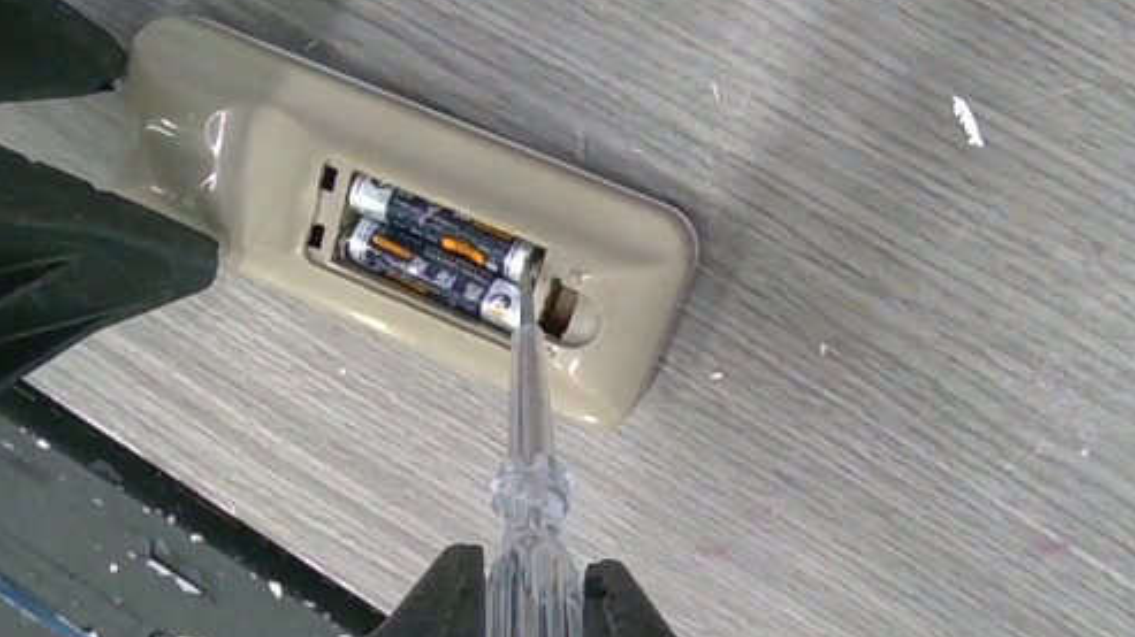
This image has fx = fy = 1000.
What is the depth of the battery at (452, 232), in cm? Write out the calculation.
Actual span: about 4.3 cm
Opposite edges: (349, 188), (533, 267)
Span in pixels = sqrt((533 - 349)^2 + (267 - 188)^2) = 200 px
Distance = focal length * actual span / span in pixels = 1000 * 4.3 / 200 = 21.5 cm
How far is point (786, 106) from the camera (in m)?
0.196
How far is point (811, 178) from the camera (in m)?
0.199
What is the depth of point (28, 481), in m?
0.296
